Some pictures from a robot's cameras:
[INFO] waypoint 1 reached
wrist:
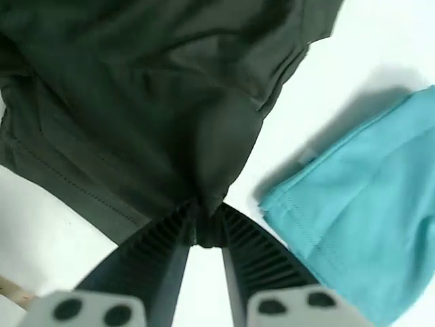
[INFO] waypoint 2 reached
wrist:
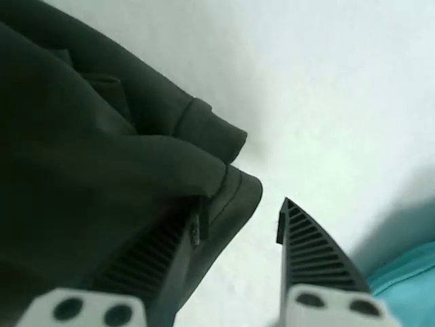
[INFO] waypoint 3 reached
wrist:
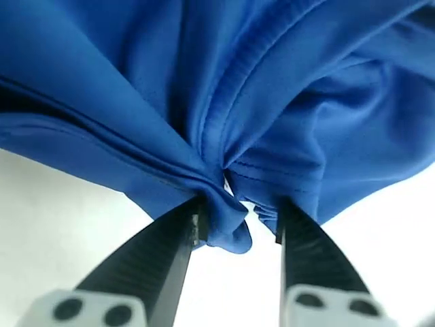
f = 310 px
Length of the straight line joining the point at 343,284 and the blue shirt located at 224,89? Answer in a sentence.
Taking depth into account, the point at 343,284 and the blue shirt located at 224,89 are 7.9 centimetres apart.
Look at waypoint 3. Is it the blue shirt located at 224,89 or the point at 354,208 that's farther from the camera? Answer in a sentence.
Of the blue shirt located at 224,89 and the point at 354,208, the one with the larger depth is the point at 354,208.
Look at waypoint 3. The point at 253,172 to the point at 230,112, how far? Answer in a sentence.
The vector from the point at 253,172 to the point at 230,112 has a length of 3.0 centimetres.
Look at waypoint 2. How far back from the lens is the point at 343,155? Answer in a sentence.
Along the camera's viewing axis, the point at 343,155 is 14.3 centimetres out.
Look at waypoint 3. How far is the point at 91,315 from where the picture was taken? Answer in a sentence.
The estimated depth of the point at 91,315 from the camera is 6.9 centimetres.
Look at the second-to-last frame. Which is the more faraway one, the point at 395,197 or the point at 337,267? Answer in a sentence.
Ranking the point at 395,197 and the point at 337,267 by depth, the farther comes out as the point at 395,197.
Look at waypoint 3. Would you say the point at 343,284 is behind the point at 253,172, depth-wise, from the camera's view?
Nope
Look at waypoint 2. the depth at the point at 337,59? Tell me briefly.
The scene depth at the point at 337,59 is 12.9 centimetres.
